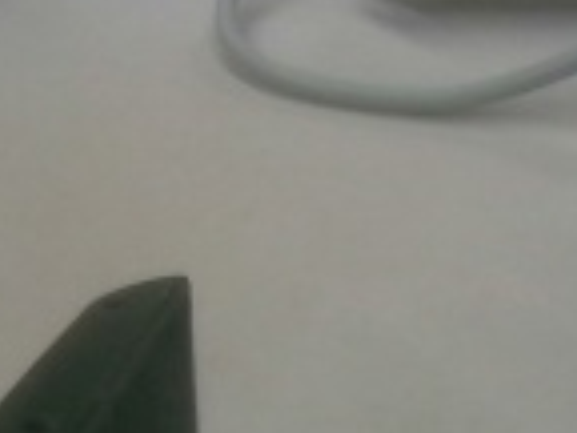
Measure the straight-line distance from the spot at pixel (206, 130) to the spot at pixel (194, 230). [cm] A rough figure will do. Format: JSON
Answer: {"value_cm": 4}
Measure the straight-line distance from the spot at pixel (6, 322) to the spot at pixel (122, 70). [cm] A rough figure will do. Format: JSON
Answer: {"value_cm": 11}
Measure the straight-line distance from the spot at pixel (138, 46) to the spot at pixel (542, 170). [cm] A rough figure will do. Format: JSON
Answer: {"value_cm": 15}
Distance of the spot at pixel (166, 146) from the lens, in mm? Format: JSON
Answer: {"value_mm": 275}
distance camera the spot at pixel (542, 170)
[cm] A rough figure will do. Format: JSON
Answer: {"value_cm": 24}
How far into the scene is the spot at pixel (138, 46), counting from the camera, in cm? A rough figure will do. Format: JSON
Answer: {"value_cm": 31}
